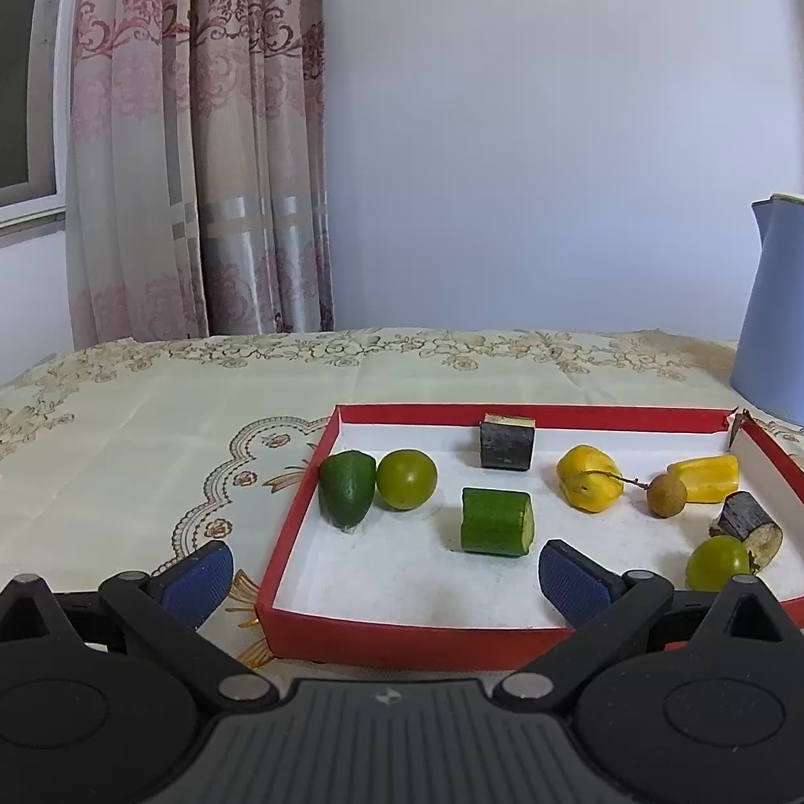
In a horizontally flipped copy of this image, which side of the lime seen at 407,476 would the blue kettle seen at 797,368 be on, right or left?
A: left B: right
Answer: A: left
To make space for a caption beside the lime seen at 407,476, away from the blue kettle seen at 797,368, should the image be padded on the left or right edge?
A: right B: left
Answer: B: left
